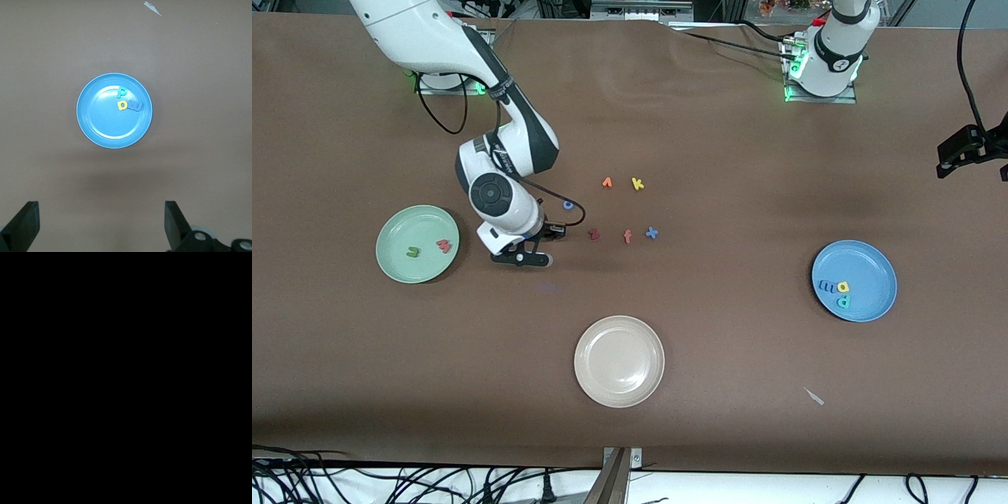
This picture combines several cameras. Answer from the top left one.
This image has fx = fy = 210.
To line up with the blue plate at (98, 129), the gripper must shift left.
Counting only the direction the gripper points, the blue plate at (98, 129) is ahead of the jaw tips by 16.4 in.
